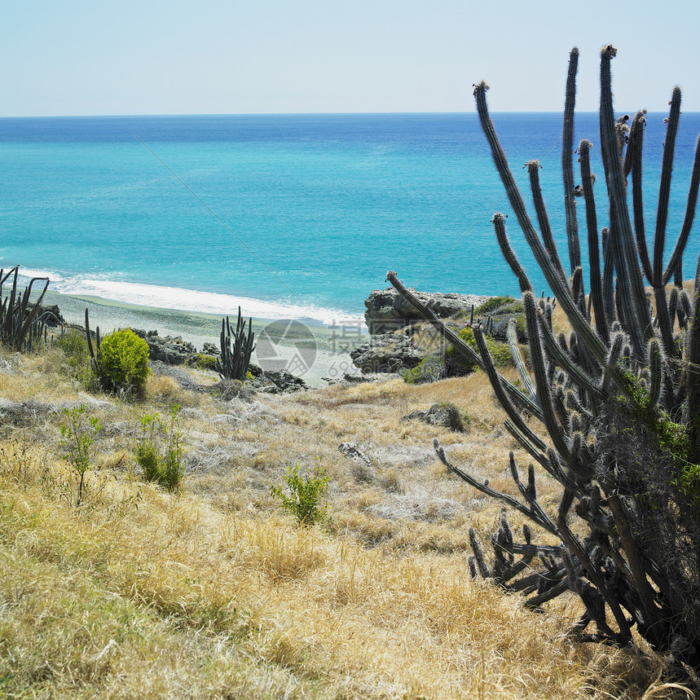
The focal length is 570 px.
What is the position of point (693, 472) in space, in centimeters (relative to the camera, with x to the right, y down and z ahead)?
(169, 60, 280)

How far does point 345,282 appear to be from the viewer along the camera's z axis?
41.1 meters

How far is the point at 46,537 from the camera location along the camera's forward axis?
3.66 m

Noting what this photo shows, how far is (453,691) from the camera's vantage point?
110 inches

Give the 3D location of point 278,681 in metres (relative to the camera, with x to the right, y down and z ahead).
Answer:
(-0.33, 1.54, 2.63)

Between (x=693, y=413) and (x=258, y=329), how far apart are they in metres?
25.8

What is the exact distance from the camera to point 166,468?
6.54 meters

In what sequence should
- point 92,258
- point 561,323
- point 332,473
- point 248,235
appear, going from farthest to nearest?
point 248,235 > point 92,258 > point 561,323 > point 332,473

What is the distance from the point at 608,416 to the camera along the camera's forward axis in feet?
10.7

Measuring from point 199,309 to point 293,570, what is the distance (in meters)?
30.3

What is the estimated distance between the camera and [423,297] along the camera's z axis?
2497cm

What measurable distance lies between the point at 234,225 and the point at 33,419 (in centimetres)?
5911

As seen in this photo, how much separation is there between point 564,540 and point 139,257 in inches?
1936

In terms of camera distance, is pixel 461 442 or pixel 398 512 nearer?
pixel 398 512

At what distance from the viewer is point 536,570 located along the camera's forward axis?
4.78m

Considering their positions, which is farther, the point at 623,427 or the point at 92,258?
the point at 92,258

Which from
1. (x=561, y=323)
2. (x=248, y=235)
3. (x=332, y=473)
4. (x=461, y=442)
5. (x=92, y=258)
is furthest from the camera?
(x=248, y=235)

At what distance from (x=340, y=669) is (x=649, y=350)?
2.31 m

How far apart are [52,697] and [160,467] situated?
425cm

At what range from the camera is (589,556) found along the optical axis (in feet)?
12.5

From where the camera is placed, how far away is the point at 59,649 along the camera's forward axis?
2.60 meters

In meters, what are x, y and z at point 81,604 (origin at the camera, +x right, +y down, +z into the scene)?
(-1.42, 1.34, 2.99)
